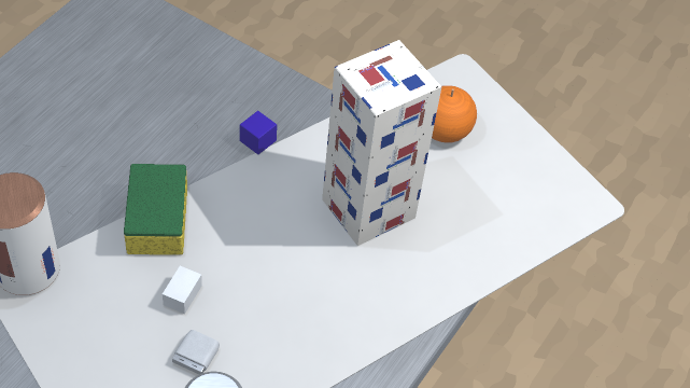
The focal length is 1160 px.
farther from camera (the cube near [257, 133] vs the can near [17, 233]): The cube.
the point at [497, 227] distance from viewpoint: 1.24 metres.
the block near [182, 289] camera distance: 1.14 metres.
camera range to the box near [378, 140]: 1.09 metres.
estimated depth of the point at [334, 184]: 1.20 metres.
